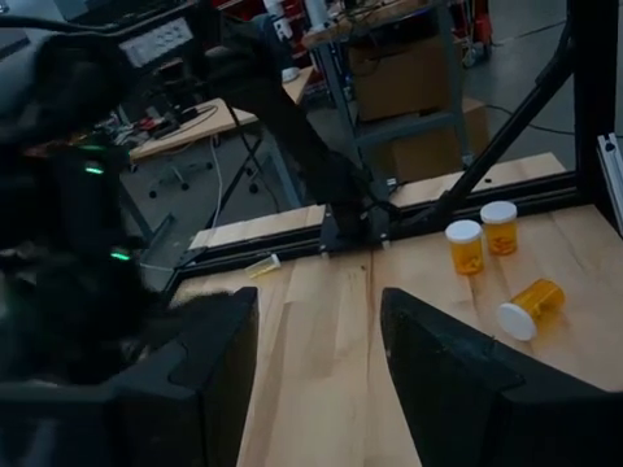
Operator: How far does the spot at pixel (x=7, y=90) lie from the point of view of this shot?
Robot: 9.5in
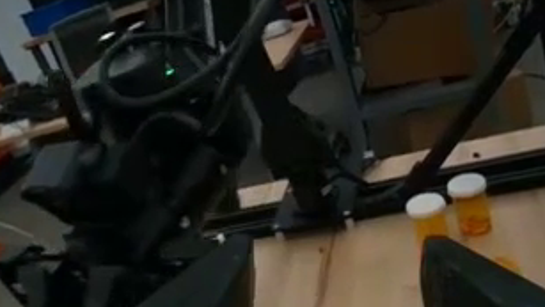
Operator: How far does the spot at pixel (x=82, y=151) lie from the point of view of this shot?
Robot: 13.3in
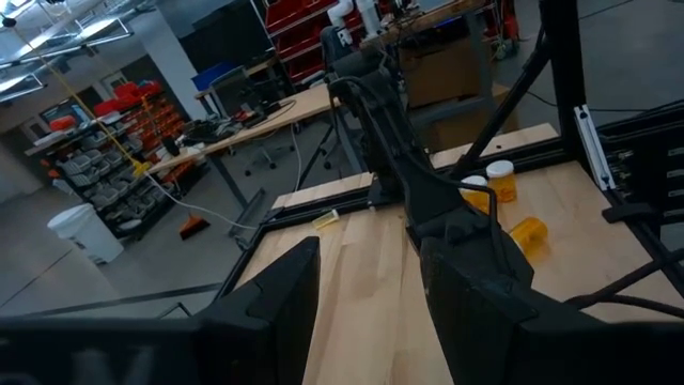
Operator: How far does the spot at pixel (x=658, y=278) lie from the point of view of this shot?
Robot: 16.4in
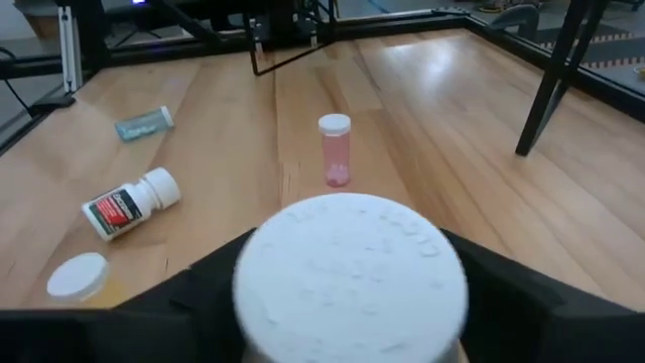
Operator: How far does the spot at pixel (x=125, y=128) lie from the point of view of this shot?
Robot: 15.4in
